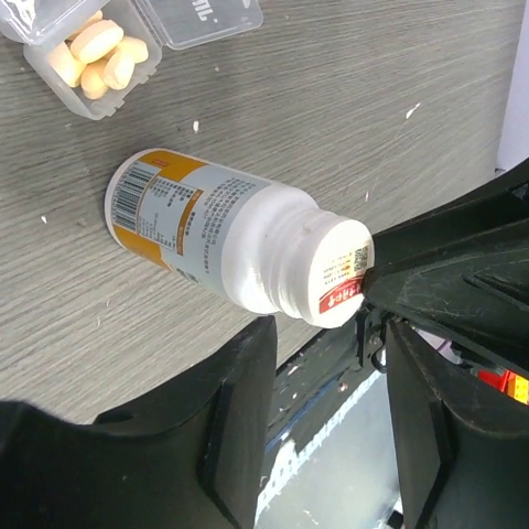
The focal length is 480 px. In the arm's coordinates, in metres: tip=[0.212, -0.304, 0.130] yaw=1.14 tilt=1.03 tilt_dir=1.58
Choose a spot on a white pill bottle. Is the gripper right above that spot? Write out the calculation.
White pill bottle: pixel (212, 237)
Spot straight below the gripper: (255, 295)
Error right in the image ≈ 0.001 m
Error up in the image ≈ 0.018 m
Image right, in the arm's axes = (cos(yaw), sin(yaw)) = (cos(1.14), sin(1.14)) = (0.418, 0.909)
Image up, in the arm's axes = (-sin(yaw), cos(yaw)) = (-0.909, 0.418)
Move = error right * image right + error up * image up = 0.001 * (0.418, 0.909) + 0.018 * (-0.909, 0.418) = (-0.016, 0.008) m
Target = tip + move = (0.212, -0.304) + (-0.016, 0.008) = (0.196, -0.296) m
Distance to move = sqrt((-0.016)^2 + 0.008^2) = 0.018 m
Lined up (within 0.02 m)? 0.018 < 0.02, so yes
